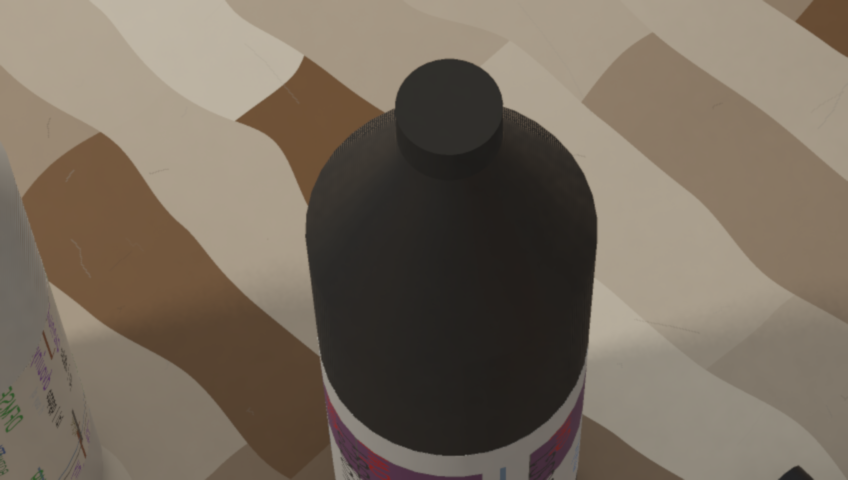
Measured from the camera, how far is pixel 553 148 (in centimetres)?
87.3

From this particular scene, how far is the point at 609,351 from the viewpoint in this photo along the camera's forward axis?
1.11 metres

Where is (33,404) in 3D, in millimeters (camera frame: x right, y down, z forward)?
(-129, 55, 970)

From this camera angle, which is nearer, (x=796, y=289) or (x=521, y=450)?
(x=521, y=450)

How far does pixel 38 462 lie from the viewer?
100.5 cm

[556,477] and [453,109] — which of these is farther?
[556,477]

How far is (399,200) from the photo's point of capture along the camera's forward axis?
83.2 centimetres

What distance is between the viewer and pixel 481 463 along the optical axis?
939 mm

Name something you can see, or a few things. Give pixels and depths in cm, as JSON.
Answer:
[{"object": "bottle", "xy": [452, 288], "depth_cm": 84.4}]

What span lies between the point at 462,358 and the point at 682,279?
0.28 metres

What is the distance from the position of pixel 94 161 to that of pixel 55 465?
0.17 m

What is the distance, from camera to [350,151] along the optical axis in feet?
2.85

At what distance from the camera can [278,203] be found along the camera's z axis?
114.1 cm

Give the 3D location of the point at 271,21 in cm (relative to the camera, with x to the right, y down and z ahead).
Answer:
(-6.1, -8.8, 117.6)

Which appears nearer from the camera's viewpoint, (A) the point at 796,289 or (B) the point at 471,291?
(B) the point at 471,291

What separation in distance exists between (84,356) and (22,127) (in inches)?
4.04

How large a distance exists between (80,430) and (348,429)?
0.417 feet

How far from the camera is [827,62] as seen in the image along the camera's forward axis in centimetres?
116.4
